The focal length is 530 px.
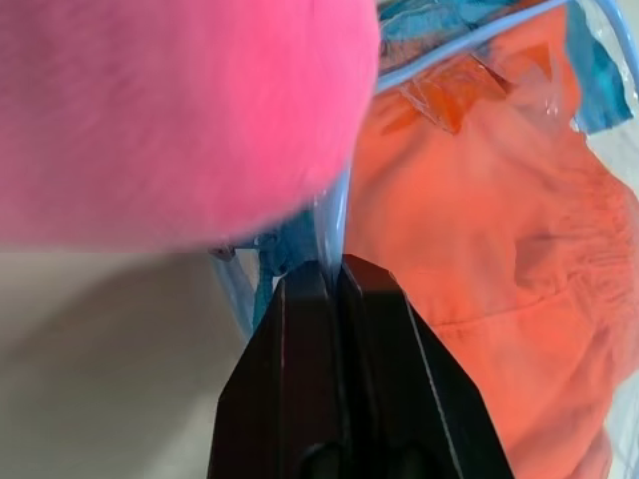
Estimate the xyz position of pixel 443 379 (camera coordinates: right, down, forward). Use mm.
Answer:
(16, 18, 66)

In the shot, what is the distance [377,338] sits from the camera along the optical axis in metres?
0.069

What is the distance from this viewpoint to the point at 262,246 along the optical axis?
91mm

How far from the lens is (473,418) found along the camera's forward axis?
0.064 meters

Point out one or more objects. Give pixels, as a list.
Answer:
- orange cloth [515,260]

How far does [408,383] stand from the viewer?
6.4 centimetres

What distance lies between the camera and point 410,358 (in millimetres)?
67

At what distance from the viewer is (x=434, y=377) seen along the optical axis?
66mm

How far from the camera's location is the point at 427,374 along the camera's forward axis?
0.065 m

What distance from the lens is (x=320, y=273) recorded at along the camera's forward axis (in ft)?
0.250

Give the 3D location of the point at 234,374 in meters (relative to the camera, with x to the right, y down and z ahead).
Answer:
(-0.011, 0.018, 0.070)
